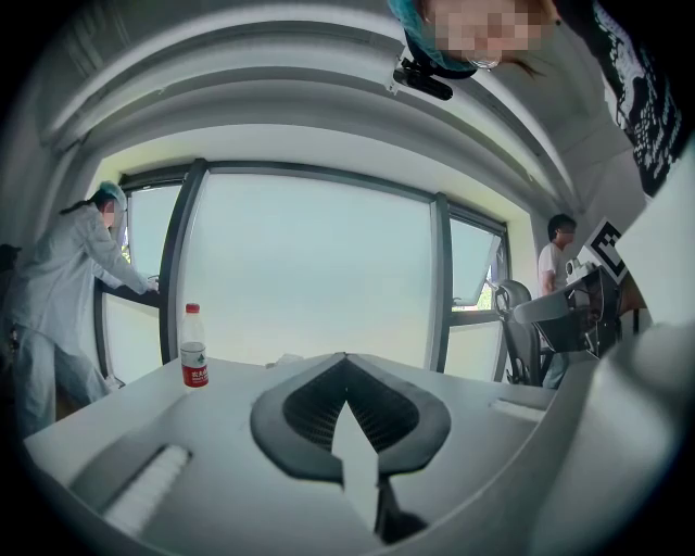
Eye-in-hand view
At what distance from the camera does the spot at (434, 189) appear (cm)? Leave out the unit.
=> 100.2
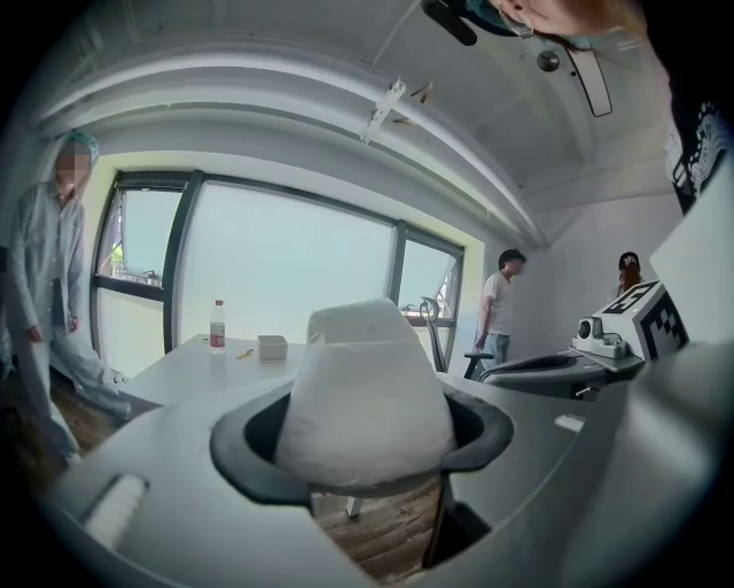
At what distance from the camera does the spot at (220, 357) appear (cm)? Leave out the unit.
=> 53.7
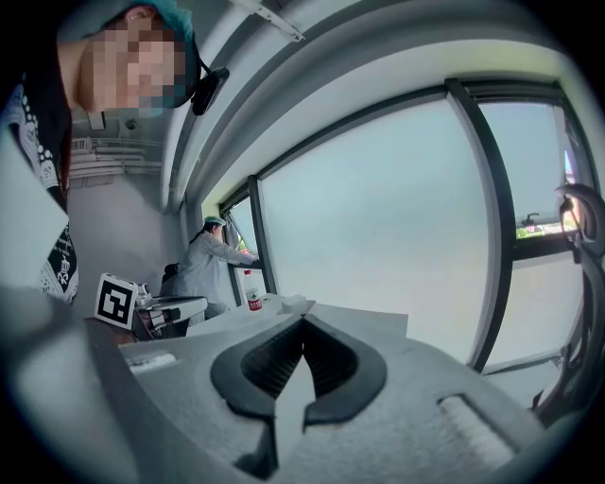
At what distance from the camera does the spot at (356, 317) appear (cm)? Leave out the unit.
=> 49.6
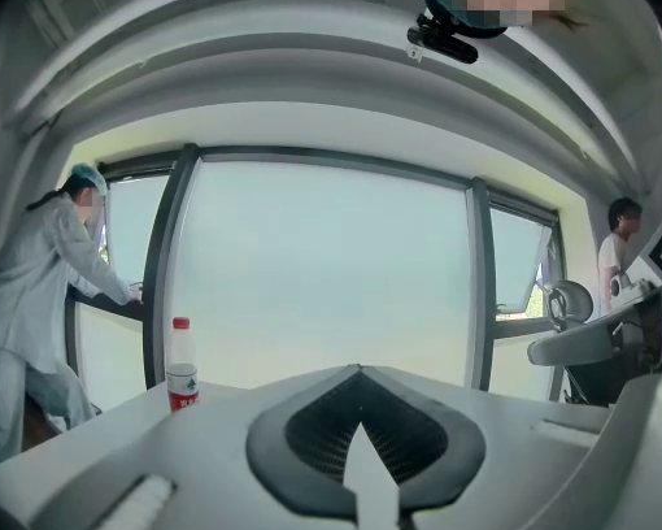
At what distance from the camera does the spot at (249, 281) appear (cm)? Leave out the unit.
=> 91.2
